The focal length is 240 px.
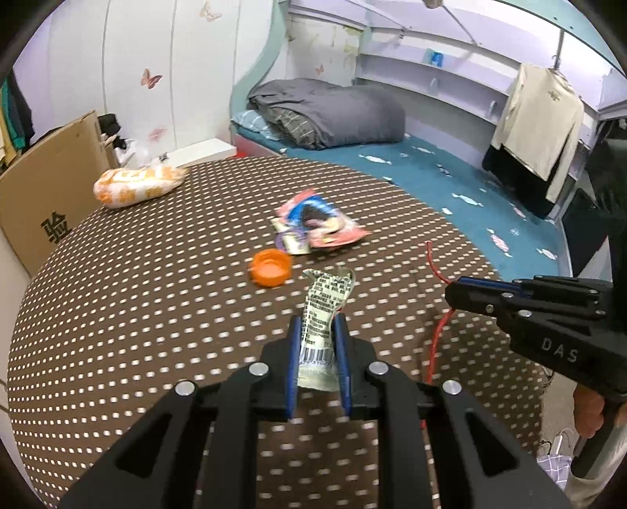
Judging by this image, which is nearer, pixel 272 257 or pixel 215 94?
pixel 272 257

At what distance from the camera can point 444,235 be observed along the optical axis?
0.250 meters

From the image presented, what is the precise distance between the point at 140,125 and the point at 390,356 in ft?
4.976

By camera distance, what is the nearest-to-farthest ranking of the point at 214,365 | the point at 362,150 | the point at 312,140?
the point at 214,365, the point at 312,140, the point at 362,150

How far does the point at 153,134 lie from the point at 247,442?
1.534 m

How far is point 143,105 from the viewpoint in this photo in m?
0.844

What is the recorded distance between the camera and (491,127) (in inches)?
43.67

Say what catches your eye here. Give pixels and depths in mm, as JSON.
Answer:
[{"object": "crinkly wrapper", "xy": [327, 309], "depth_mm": 127}]

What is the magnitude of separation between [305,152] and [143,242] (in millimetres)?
1011

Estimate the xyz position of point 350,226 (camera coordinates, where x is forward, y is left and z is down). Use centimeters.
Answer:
(21.3, -3.1, -3.1)

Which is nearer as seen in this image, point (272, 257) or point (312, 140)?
point (272, 257)

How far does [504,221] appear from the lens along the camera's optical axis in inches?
34.14

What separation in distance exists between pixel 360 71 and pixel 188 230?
7.217 feet

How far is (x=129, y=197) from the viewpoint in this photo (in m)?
0.224

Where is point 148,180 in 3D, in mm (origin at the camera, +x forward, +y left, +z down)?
(229, 204, -100)

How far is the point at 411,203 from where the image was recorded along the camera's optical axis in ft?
0.949

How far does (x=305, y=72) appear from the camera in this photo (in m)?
1.368

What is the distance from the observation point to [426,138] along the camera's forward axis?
1568mm
